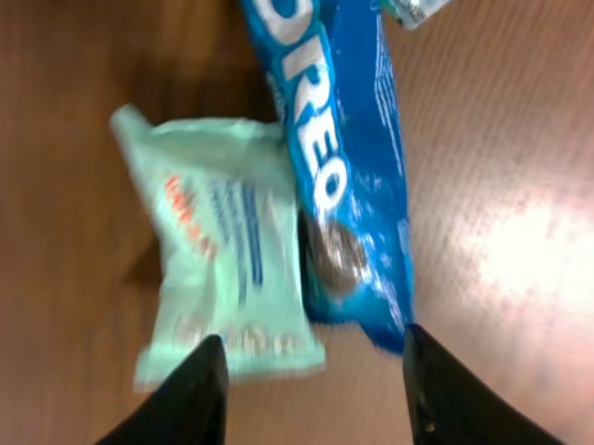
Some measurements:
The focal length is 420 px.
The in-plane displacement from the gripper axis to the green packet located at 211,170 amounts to 33 mm left and 23 mm up.
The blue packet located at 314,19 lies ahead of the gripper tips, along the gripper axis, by 69 mm.
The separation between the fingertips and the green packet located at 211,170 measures 78 mm.
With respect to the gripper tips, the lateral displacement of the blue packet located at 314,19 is 3 mm right.
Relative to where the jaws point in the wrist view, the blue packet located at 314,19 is 72 mm up.
